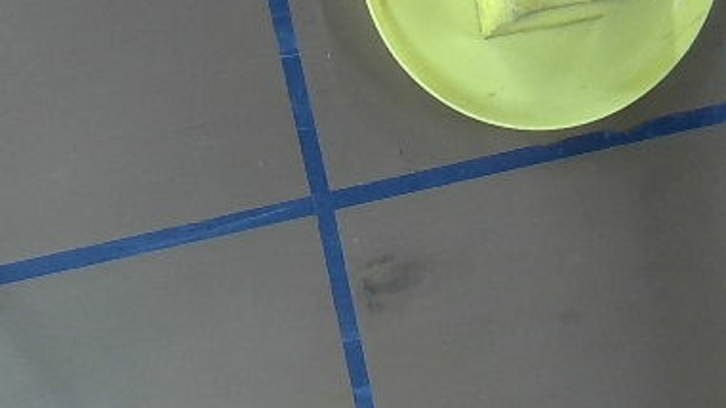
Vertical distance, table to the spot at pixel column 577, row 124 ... 20 millimeters
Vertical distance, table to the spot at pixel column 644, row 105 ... 0 millimeters
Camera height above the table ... 465 millimeters
